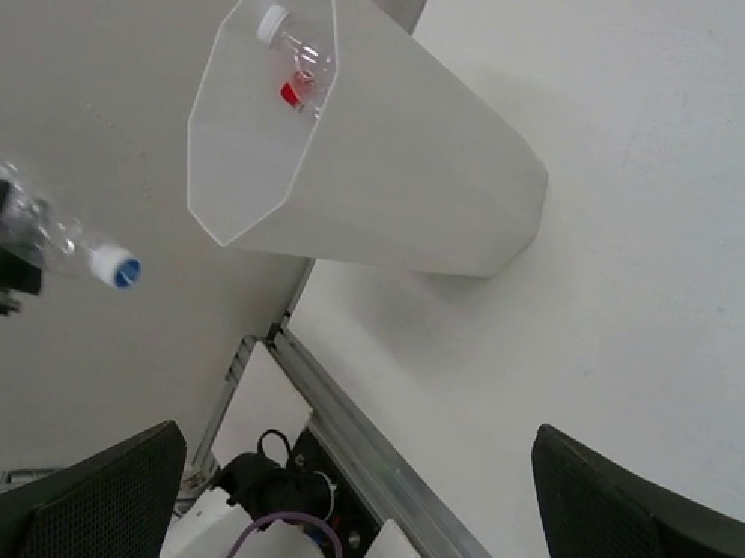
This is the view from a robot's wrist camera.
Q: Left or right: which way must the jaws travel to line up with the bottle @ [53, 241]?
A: left
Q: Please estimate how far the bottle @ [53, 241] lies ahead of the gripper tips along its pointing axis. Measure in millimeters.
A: 279 mm
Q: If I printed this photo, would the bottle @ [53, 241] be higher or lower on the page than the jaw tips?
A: higher
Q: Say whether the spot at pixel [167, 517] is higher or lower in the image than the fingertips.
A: lower
